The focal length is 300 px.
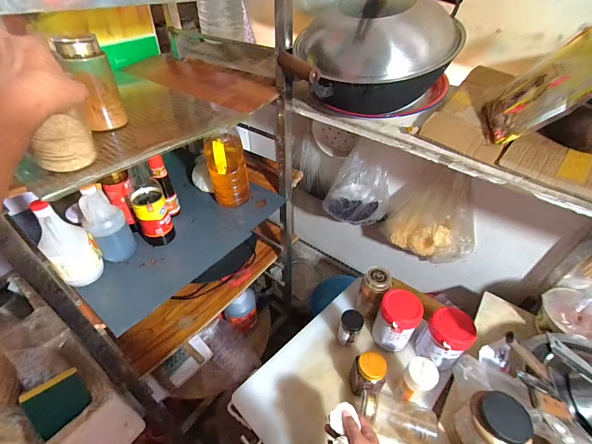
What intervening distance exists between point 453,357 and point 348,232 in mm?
753

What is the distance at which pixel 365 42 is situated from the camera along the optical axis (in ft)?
2.015

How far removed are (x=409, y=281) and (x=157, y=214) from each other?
0.989 metres

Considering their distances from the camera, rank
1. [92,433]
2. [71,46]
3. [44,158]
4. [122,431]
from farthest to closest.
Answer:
[122,431] > [92,433] > [71,46] > [44,158]

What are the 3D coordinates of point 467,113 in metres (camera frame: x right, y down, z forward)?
(0.387, -0.245, 0.671)

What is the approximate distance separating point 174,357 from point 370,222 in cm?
81.4

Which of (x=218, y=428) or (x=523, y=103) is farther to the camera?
(x=218, y=428)

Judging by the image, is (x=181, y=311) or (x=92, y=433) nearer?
(x=92, y=433)

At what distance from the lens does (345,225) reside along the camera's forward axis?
55.44 inches

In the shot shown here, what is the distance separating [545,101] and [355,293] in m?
0.620

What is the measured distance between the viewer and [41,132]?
413 millimetres

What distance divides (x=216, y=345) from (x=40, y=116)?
107.4 cm

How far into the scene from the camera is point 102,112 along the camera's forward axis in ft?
1.814

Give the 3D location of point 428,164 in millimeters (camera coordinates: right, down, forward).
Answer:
(392, -171, 882)

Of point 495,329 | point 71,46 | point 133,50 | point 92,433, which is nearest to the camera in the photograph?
point 71,46

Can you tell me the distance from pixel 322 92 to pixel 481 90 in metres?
0.418

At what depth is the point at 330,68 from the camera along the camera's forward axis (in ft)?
2.070

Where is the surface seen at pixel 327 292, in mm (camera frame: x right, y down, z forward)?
(142, 321, 1351)

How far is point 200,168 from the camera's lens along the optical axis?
0.941 meters

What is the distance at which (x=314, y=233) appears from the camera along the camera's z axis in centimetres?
153.3

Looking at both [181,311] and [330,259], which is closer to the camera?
[181,311]

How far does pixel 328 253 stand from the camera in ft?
5.012

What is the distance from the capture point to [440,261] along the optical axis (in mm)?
1055
